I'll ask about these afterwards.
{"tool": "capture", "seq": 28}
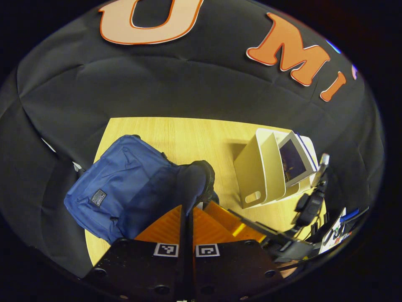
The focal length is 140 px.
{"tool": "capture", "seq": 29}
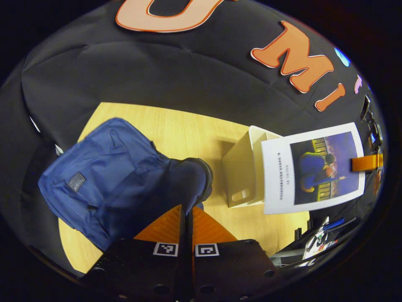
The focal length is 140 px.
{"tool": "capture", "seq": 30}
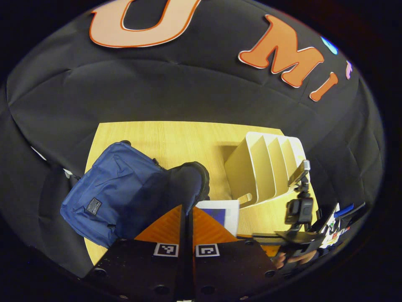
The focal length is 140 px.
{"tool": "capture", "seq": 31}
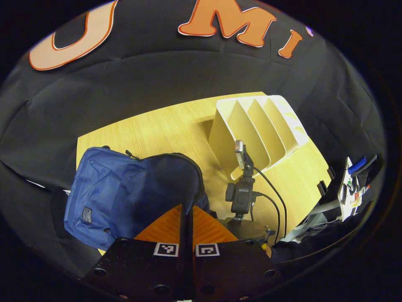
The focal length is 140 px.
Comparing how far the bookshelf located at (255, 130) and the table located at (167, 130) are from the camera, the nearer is the bookshelf.
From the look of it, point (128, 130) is 49.5cm from the camera.
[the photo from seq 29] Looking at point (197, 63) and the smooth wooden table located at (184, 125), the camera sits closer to point (197, 63).
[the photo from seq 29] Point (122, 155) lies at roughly 28.3cm from the camera.
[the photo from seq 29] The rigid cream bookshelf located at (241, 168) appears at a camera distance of 40.5cm.
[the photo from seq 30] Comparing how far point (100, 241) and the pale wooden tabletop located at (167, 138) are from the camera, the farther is the pale wooden tabletop located at (167, 138).
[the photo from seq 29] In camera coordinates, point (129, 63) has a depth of 30.2cm.
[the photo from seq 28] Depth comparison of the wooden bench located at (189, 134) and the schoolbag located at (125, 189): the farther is the wooden bench.
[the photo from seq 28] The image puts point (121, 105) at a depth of 44.9cm.
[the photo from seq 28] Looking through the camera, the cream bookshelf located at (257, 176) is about 37.3cm away.
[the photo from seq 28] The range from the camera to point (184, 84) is 41.9cm.
